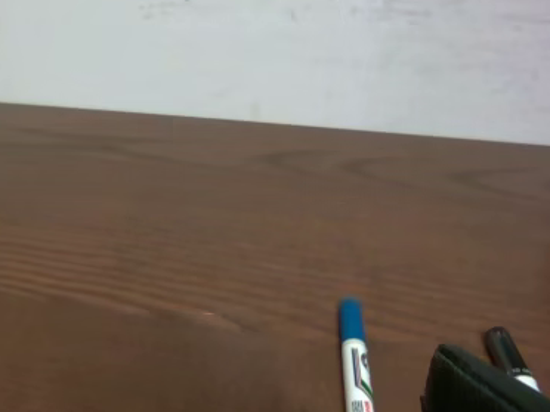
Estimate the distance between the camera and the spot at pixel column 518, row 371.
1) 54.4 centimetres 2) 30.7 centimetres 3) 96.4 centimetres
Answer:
2)
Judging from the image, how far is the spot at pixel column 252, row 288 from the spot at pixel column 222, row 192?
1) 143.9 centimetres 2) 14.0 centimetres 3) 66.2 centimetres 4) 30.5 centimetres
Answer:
2)
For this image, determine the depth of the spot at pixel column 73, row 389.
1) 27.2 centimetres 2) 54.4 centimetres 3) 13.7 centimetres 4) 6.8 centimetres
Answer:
1)
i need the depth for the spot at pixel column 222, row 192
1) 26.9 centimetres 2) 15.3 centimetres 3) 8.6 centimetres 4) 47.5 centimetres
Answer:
4)
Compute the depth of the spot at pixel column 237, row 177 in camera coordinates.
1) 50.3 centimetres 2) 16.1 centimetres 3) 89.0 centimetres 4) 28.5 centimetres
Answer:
1)
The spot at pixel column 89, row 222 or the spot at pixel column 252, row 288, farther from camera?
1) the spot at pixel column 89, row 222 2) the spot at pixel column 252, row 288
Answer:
1)
